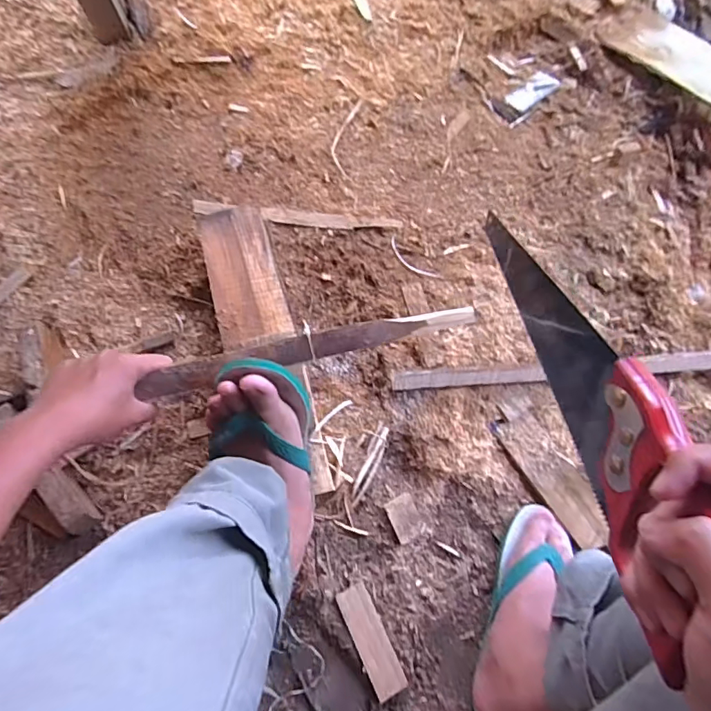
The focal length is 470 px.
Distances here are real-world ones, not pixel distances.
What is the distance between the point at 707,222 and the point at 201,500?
34.07 inches

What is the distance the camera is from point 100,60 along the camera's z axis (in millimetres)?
767

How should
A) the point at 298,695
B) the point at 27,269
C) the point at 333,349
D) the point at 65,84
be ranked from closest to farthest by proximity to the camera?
1. the point at 333,349
2. the point at 298,695
3. the point at 27,269
4. the point at 65,84

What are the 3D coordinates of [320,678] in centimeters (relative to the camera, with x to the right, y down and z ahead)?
(-4.2, 39.0, 58.3)

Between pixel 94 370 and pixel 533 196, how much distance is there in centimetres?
64.9

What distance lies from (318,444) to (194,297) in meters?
0.288

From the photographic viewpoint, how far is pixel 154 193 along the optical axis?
741mm

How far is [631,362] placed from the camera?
28.0 centimetres

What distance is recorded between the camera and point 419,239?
720mm

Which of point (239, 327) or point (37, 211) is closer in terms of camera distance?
point (239, 327)

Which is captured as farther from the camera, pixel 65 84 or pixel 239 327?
pixel 65 84

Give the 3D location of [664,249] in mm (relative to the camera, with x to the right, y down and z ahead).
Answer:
(475, -164, 710)

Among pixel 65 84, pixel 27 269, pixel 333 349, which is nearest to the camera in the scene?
pixel 333 349

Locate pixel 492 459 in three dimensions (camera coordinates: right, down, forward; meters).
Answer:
(0.189, 0.143, 0.649)

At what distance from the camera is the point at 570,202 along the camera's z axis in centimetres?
72.5

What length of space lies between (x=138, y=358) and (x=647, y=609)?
45.3cm

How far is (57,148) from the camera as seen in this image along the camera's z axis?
0.763m

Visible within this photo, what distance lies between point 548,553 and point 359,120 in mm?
700

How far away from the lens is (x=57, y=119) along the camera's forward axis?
2.537 feet

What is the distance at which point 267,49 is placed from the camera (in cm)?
78.1

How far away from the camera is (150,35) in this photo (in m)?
0.766

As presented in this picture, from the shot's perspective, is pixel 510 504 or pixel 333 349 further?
pixel 510 504

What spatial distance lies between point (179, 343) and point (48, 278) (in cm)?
22.5
